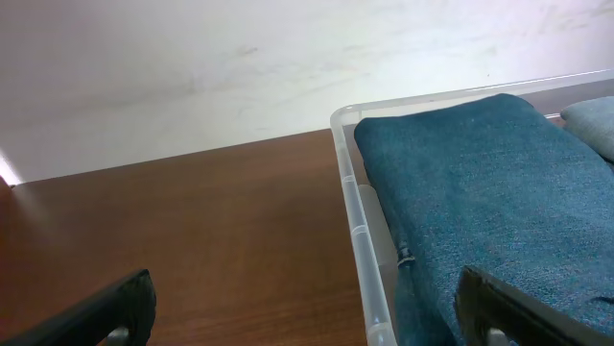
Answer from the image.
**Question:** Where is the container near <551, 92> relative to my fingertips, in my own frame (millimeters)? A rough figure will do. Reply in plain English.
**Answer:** About 244 mm to the right, 9 mm up and 244 mm forward.

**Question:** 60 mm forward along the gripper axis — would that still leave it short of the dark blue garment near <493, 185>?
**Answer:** Yep.

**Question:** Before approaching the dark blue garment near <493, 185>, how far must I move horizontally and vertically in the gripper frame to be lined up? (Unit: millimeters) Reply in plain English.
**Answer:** The in-plane displacement from the gripper axis to the dark blue garment near <493, 185> amounts to 123 mm to the right and 25 mm down.

